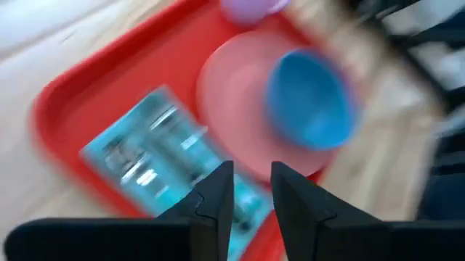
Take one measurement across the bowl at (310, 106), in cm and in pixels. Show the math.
Physical span ≈ 14.3 cm
Edge pixels: (272, 70), (351, 135)
Span in the image = sqrt((351 - 272)^2 + (135 - 70)^2) = 102 px
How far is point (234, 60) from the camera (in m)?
0.369
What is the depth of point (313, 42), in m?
0.452
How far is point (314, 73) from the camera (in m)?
0.369
